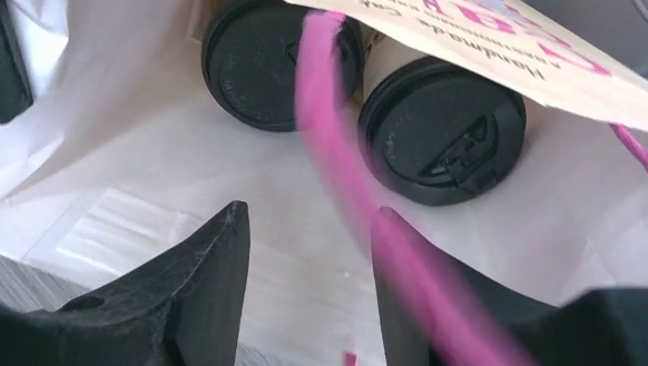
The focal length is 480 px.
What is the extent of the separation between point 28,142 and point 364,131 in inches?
6.03

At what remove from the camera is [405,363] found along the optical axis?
0.095 m

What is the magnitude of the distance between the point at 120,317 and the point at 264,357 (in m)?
0.322

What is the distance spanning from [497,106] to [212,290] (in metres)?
0.194

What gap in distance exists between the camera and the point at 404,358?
96 millimetres

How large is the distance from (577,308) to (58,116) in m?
0.183

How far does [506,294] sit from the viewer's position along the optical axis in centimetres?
8.1

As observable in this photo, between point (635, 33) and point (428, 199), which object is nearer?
point (428, 199)

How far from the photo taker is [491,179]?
26.8 centimetres

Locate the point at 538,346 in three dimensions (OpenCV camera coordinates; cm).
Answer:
(2.0, 1.5, 4.6)

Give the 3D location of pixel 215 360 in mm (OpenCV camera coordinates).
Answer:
(-22, 37, 101)

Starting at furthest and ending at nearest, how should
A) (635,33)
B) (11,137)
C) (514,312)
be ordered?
(635,33) → (11,137) → (514,312)

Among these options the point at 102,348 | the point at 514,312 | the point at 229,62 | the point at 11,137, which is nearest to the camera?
the point at 102,348

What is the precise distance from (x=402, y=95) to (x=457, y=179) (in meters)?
0.062

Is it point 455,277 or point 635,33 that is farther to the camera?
point 635,33

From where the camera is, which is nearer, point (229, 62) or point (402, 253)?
point (402, 253)

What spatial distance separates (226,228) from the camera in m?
0.119

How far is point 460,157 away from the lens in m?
0.259

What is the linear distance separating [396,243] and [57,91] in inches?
5.00

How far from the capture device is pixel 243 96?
268 millimetres

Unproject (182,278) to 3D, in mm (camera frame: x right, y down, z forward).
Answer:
(-25, 17, 87)

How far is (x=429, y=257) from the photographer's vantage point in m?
0.100

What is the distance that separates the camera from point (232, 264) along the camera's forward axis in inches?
4.64
